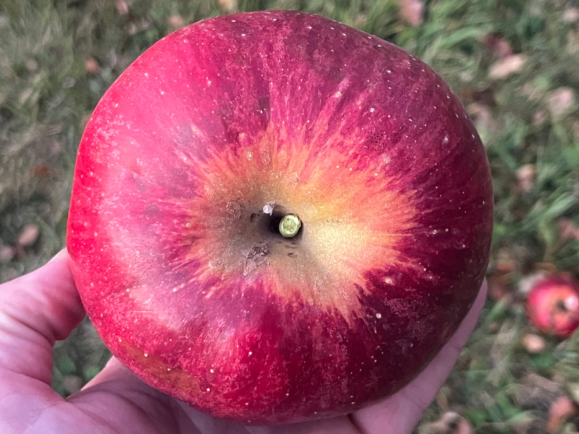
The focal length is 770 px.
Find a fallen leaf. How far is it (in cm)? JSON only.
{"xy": [507, 66], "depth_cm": 89.8}
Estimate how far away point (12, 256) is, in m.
0.927
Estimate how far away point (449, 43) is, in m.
0.906
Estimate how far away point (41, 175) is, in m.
0.946
